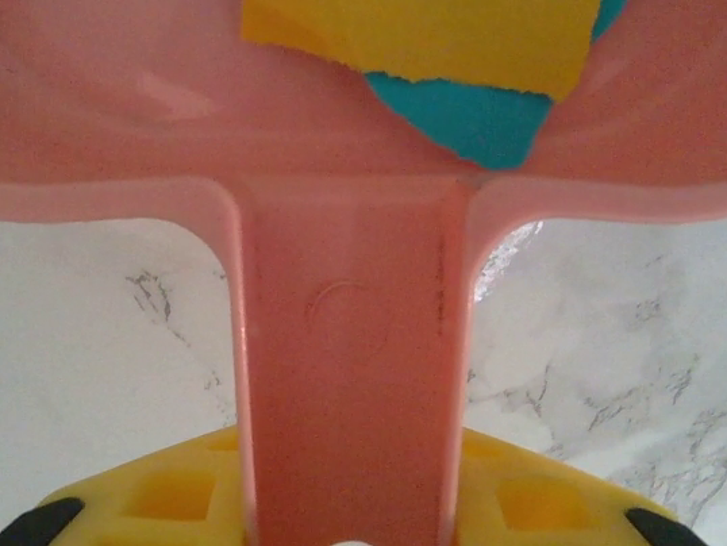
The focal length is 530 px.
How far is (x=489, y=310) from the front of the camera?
0.421 feet

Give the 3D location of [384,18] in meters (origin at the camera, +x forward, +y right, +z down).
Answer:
(0.078, 0.003, -0.037)

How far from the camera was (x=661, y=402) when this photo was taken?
0.148 m

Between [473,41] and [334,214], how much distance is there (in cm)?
4.1

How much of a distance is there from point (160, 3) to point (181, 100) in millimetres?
15

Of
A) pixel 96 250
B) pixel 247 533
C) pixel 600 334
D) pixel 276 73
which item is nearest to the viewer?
pixel 247 533

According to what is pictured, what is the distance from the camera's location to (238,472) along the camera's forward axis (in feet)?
0.245

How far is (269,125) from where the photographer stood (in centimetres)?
9.0

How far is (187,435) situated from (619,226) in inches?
4.75

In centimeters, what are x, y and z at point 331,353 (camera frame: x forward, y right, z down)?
(6.0, -0.4, 0.9)

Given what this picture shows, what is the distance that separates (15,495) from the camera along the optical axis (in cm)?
14.8

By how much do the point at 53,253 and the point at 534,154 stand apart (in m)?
0.099

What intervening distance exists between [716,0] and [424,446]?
0.263 feet

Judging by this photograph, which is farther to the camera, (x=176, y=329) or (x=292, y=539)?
(x=176, y=329)

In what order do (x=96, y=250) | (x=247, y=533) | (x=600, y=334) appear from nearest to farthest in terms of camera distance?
1. (x=247, y=533)
2. (x=96, y=250)
3. (x=600, y=334)

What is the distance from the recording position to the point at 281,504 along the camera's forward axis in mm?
66

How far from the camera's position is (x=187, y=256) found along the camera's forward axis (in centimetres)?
11.5

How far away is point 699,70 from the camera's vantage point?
0.272 ft

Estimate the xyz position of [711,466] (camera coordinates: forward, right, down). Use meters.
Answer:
(0.164, 0.108, 0.060)

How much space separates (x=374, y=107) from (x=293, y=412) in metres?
0.054

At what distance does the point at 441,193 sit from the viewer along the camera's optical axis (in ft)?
0.185

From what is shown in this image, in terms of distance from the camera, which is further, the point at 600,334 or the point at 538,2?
the point at 600,334

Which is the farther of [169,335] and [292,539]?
[169,335]
